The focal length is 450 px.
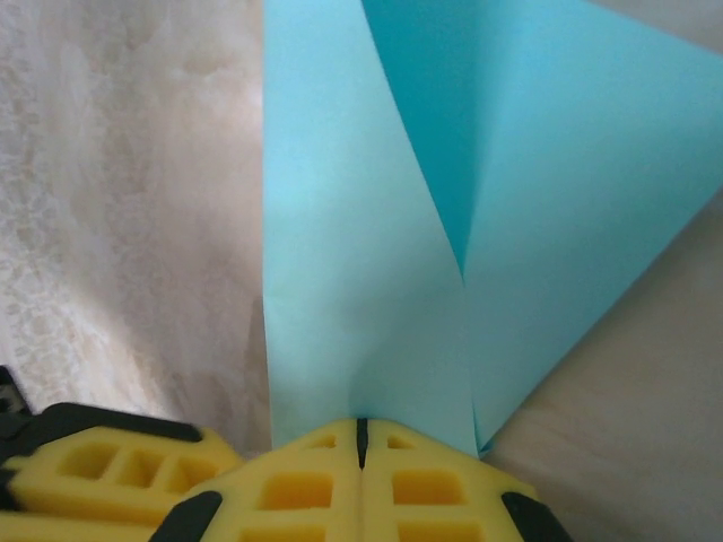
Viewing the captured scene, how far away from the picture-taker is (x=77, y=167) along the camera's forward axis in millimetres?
190

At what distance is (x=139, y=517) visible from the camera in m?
0.092

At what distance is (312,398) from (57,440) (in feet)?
0.196

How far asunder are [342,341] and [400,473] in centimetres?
2.9

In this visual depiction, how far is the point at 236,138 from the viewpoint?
0.353ft

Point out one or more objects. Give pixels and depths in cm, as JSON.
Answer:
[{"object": "paper", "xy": [362, 283], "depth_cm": 8.4}]

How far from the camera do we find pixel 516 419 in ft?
0.233

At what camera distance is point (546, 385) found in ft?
0.219

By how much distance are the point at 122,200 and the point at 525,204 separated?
15.1cm

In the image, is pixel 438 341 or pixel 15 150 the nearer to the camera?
pixel 438 341

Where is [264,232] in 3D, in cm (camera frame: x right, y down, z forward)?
(-2.2, -1.0, 10.3)

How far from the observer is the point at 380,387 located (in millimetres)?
86

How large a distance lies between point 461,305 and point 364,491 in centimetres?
3.1

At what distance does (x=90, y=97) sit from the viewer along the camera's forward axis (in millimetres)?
164

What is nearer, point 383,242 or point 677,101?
point 677,101

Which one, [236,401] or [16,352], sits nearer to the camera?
[236,401]

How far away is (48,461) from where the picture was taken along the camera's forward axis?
96 millimetres

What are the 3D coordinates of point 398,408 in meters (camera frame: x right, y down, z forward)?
(0.007, 0.025, 0.084)
